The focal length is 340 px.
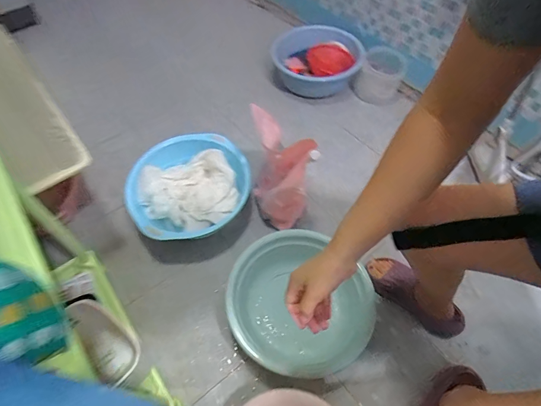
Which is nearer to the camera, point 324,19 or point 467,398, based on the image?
point 467,398

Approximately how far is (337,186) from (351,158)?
11.4 cm

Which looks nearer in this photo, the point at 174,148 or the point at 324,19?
the point at 174,148

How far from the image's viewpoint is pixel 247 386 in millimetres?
799

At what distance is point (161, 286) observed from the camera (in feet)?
3.00

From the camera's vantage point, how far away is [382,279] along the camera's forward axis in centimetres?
88.3

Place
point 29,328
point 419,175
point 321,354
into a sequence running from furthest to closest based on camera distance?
point 321,354
point 419,175
point 29,328

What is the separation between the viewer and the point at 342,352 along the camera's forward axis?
758mm

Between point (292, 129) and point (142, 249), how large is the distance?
25.49 inches

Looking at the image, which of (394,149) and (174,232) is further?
(174,232)

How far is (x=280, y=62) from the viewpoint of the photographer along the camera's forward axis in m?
1.38

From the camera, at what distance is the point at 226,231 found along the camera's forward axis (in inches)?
39.57

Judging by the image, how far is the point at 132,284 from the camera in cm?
90.7

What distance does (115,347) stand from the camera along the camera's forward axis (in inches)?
30.12

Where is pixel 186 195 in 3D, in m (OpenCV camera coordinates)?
(-0.252, -0.022, 1.000)

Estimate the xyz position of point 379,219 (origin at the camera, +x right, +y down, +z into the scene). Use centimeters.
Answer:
(13.5, 2.1, 43.1)

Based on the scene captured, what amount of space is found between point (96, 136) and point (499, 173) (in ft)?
4.23

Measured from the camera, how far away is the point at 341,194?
3.813ft

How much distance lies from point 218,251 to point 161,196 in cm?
23.6

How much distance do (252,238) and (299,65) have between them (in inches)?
32.14

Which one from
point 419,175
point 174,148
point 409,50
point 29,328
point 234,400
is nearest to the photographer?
point 29,328

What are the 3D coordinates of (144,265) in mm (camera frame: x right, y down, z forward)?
(-366, 180, 962)

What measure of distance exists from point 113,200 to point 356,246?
0.93 m
